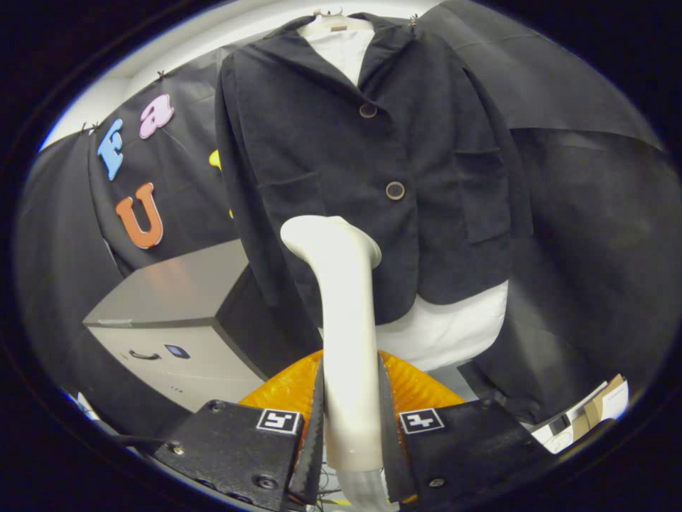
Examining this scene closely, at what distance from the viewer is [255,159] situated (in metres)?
0.257

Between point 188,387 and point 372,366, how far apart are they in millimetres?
475

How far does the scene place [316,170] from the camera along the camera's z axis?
0.260 meters

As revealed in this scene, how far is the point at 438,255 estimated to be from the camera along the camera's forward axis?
11.70 inches

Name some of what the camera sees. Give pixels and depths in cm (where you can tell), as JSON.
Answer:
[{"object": "grey cabinet", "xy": [169, 313], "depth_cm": 25.1}, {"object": "hanger", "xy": [330, 20]}, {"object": "steamer", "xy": [341, 334], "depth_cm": 12.0}, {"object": "jacket", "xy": [364, 163], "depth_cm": 25.9}, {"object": "white shirt", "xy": [446, 331], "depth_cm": 34.3}]

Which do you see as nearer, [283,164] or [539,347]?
[283,164]

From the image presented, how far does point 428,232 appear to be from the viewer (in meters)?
0.289

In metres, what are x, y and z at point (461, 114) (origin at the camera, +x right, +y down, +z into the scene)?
(0.167, -0.235, 0.231)

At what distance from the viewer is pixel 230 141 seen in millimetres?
269

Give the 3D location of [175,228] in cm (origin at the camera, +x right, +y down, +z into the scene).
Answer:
(-65.8, -12.6, 72.4)

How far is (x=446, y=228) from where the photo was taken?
11.23 inches

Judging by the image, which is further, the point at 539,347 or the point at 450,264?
the point at 539,347

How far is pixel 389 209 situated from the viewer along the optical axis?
0.275 meters

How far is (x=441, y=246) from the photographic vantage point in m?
0.293

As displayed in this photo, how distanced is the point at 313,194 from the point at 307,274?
116 millimetres

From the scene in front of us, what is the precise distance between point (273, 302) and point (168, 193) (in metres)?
0.727

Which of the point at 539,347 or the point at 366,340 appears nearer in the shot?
the point at 366,340

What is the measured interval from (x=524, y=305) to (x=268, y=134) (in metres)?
0.929
